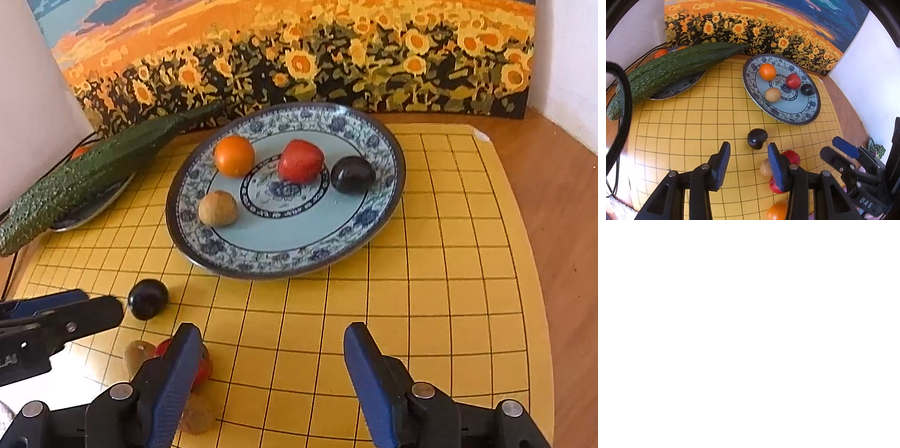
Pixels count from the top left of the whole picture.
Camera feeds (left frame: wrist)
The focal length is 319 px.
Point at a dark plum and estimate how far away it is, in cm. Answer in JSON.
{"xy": [353, 174], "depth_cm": 19.2}
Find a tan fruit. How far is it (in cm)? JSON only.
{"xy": [217, 208], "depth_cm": 20.8}
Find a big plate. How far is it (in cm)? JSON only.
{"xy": [382, 190], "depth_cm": 19.8}
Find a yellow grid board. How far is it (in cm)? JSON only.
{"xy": [429, 366], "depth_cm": 14.1}
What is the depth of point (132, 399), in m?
0.07
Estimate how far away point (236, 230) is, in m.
0.22
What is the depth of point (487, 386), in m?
0.12
